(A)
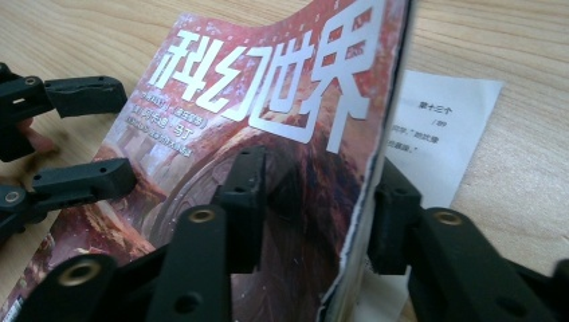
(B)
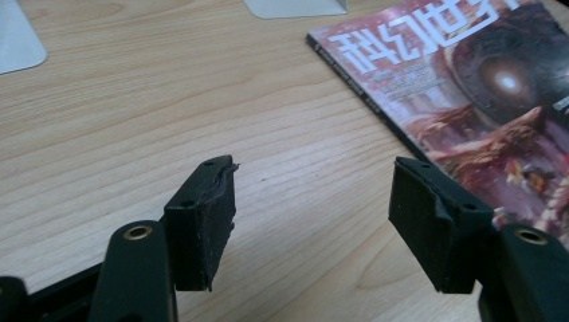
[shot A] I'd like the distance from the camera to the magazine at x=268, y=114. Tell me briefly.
12.5 cm or so.
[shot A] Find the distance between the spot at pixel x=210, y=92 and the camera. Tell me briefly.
Somewhere near 16.9 cm.
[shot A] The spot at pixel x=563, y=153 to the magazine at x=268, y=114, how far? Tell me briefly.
roughly 11.1 cm
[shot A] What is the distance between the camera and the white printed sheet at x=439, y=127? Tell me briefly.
Its depth is about 12.2 cm.
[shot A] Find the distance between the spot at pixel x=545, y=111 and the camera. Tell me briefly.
Somewhere near 11.0 cm.
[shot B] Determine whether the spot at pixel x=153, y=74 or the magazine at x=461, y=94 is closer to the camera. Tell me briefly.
It looks like the spot at pixel x=153, y=74 is nearer.
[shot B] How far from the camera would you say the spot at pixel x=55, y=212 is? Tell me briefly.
I'd estimate 11.2 cm.
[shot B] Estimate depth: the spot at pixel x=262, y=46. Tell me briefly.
I'd say 19.9 cm.
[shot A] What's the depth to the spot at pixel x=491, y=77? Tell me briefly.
About 12.0 cm.
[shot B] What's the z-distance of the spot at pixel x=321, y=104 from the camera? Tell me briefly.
Looks like 17.6 cm.
